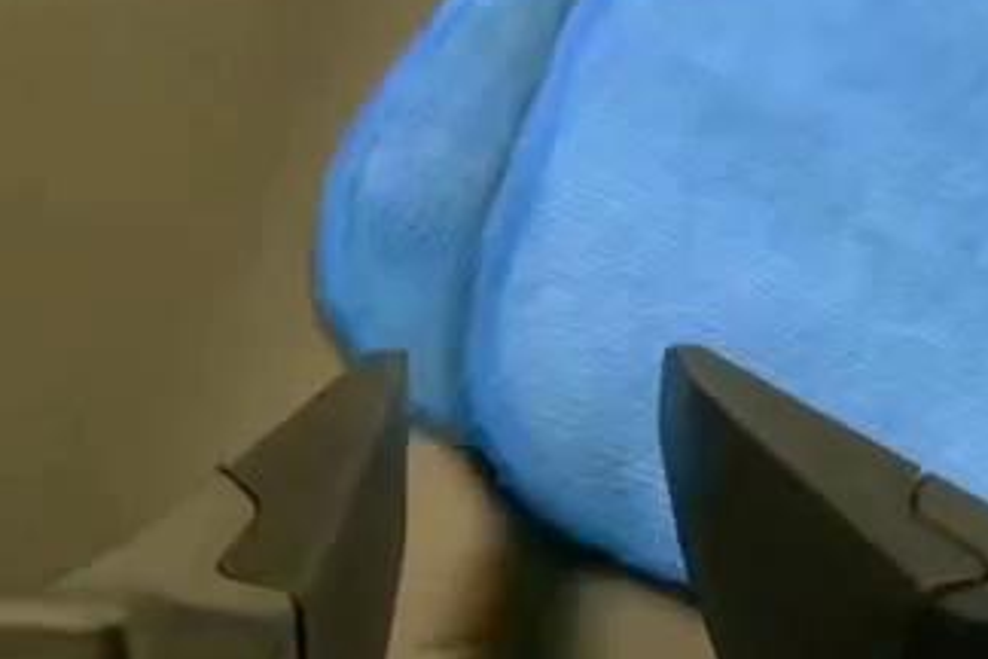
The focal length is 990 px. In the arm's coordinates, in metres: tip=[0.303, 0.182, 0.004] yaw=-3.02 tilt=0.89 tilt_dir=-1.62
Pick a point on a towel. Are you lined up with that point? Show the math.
Towel: at (837, 108)
Spot straight below the gripper: (514, 409)
Gap right in the picture ~ 0.054 m
Gap up in the picture ~ 0.053 m
Picture right, in the arm's axes = (cos(yaw), sin(yaw)) = (cos(-3.02), sin(-3.02)) = (-0.993, -0.121)
Picture up, in the arm's axes = (-sin(yaw), cos(yaw)) = (0.121, -0.993)
Move = gap right * picture right + gap up * picture up = 0.054 * (-0.993, -0.121) + 0.053 * (0.121, -0.993) = (-0.047, -0.059) m
Target = tip + move = (0.303, 0.182) + (-0.047, -0.059) = (0.256, 0.123) m
Distance to move = sqrt((-0.047)**2 + (-0.059)**2) = 0.075 m
Lined up (within 0.02 m)? 0.075 >= 0.02, so no
